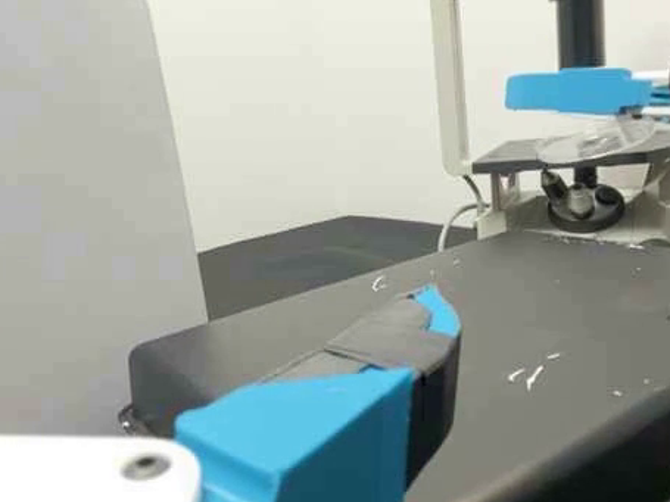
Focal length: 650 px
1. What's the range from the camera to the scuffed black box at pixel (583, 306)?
354 mm.
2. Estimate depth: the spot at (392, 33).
1180 mm.
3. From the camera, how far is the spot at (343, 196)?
1366 mm.
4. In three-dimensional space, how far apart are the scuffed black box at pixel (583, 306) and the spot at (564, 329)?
35 mm.
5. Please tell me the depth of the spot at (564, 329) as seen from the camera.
327 mm.
